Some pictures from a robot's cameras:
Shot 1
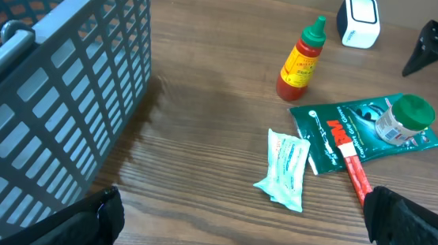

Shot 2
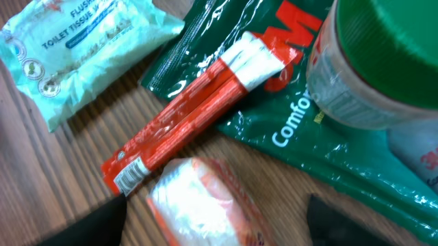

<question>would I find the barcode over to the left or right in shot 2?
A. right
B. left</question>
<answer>B. left</answer>
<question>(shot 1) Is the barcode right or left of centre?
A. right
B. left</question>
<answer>A. right</answer>
